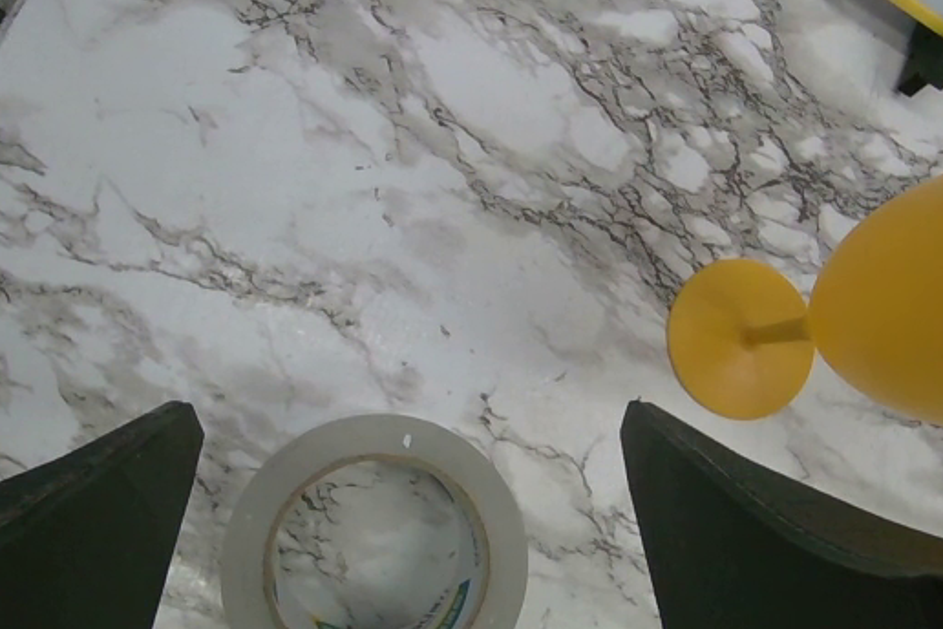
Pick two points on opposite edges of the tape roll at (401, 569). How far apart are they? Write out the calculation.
Real size ≈ 10.8 cm
Edges: (222, 569), (527, 569)
Size in pixels = 527 - 222 = 305 px
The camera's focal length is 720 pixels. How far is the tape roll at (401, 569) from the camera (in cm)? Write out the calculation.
Distance = focal length · real size / size in pixels = 720 · 10.8 / 305 = 25.5 cm
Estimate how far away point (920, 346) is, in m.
0.191
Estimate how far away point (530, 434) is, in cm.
31.4
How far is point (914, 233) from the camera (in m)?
0.193
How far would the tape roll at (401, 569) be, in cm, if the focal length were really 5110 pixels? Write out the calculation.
Distance = focal length · real size / size in pixels = 5110 · 10.8 / 305 = 180.9 cm
